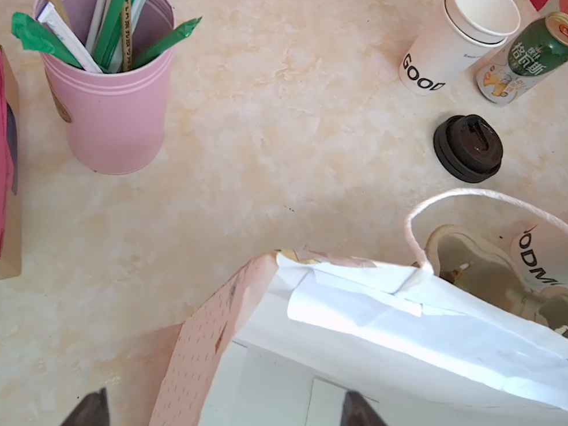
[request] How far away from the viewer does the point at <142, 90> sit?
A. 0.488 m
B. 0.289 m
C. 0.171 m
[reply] B
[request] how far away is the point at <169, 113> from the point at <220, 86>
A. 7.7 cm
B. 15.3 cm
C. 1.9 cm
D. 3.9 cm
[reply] A
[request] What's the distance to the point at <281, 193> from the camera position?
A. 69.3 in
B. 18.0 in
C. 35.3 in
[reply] B
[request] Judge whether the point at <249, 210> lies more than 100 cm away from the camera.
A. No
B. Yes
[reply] A
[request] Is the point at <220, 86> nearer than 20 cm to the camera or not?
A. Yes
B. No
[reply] B
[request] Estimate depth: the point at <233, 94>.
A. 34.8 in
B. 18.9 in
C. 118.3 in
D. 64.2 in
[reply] B
